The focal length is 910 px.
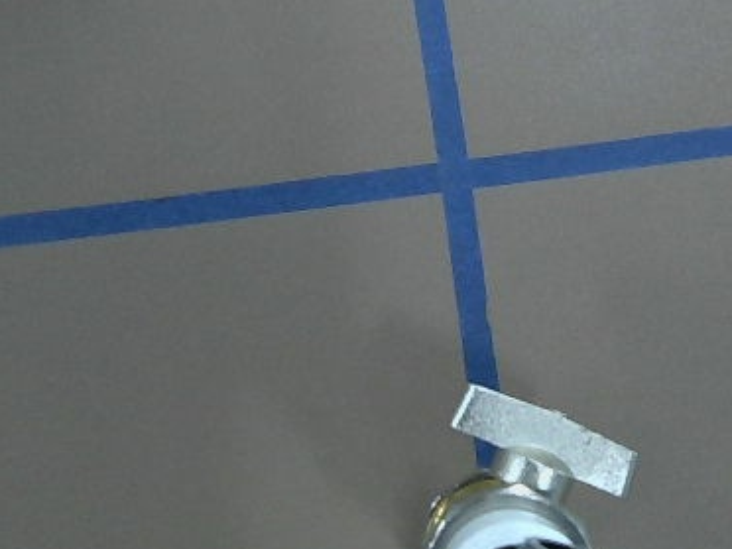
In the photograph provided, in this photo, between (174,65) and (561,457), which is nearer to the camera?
(561,457)

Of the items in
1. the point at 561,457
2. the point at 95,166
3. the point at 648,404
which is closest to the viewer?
the point at 561,457

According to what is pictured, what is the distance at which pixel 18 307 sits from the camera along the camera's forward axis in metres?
0.299

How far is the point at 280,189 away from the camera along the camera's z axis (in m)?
0.297

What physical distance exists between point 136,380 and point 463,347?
0.338ft

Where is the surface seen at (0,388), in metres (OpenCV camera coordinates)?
(-0.113, 0.036, 0.296)

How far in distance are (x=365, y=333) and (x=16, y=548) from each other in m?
0.125

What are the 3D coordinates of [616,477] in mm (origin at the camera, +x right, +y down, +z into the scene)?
(65, 53, 231)

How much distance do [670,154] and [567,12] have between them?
5.8cm

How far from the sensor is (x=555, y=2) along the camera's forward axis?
0.976 ft

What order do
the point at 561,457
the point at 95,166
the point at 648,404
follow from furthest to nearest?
the point at 95,166 > the point at 648,404 > the point at 561,457

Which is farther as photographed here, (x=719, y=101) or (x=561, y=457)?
(x=719, y=101)

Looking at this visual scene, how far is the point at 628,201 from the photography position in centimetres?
28.9

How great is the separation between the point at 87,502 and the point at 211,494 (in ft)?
0.125

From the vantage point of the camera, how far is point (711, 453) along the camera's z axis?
278 millimetres

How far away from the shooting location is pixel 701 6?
0.294m

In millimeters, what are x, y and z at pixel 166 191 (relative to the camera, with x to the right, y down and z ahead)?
(-64, -27, 300)

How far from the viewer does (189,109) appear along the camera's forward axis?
30.2 centimetres

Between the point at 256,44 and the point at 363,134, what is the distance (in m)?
0.047

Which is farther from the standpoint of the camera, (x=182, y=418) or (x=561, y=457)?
(x=182, y=418)

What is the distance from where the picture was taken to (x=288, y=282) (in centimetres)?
29.4

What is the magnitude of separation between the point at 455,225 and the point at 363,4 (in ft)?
0.263

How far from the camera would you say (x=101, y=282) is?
29.8 cm
